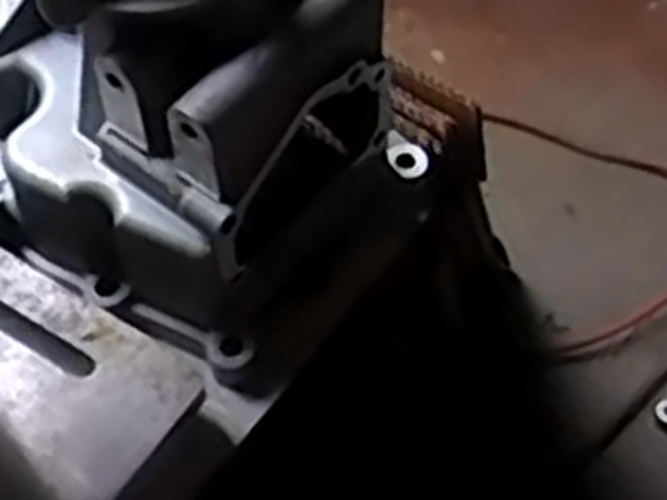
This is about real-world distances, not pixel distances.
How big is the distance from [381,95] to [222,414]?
16.4cm

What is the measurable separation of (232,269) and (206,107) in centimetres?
9.0

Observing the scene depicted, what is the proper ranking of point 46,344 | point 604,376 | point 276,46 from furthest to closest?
point 604,376 > point 46,344 > point 276,46

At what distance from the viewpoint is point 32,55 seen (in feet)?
1.821

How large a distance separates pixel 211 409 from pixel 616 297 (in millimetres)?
818

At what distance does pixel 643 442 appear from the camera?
108.8cm

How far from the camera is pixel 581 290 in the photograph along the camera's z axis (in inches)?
50.86

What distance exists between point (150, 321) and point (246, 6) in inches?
6.89

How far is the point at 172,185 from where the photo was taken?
1.614 feet

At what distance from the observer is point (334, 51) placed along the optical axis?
1.589ft

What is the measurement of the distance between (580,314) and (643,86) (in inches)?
12.07

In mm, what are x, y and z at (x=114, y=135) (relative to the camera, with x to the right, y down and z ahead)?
(-93, -49, 504)

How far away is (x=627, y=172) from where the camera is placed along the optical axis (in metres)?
1.260

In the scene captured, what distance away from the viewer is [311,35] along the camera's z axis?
470 millimetres

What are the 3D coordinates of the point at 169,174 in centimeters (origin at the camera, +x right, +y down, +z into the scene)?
(-6.8, -3.2, 49.2)

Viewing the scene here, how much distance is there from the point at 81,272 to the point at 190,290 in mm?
58

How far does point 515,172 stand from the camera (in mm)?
1278

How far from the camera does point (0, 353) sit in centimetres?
52.8

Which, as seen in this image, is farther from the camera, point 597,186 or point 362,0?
point 597,186

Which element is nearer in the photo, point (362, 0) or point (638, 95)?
point (362, 0)

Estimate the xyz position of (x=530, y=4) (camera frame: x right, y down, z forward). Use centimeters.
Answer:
(24.9, -31.1, 144.1)

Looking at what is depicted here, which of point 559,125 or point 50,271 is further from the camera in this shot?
point 559,125

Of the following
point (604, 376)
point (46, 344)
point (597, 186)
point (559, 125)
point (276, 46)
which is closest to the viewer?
point (276, 46)
